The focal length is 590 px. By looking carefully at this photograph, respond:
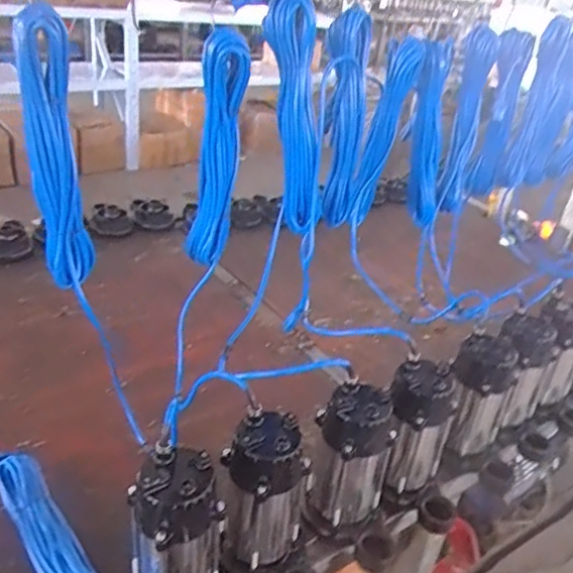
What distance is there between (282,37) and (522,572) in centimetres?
168.1

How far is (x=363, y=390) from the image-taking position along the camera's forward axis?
0.826 metres

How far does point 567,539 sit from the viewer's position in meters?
1.826

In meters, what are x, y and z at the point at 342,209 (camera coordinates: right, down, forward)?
(0.101, -0.139, 1.064)

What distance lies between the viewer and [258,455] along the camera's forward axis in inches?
27.87

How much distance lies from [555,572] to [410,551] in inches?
36.06

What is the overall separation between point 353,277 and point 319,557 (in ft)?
2.806

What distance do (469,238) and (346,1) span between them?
1301mm

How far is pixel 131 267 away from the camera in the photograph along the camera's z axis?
4.903 feet

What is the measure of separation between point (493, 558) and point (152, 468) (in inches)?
51.68

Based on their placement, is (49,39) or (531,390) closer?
(49,39)

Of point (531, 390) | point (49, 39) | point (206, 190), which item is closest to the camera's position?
point (49, 39)

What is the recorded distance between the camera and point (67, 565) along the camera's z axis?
768 mm

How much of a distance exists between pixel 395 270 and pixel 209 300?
1.929 ft

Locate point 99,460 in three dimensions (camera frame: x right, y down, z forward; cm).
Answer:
(-30.7, 28.6, 97.3)

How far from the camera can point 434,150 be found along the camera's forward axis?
44.07 inches

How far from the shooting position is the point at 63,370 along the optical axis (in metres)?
1.155

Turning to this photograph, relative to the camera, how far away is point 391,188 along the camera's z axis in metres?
2.057

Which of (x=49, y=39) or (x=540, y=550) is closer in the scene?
(x=49, y=39)

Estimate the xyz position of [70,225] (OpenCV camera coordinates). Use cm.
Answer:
(-29.0, -8.2, 79.4)

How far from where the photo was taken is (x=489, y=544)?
1.754 meters

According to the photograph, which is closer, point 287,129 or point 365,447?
point 365,447

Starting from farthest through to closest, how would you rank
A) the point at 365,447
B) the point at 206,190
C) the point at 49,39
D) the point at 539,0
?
the point at 539,0
the point at 206,190
the point at 365,447
the point at 49,39
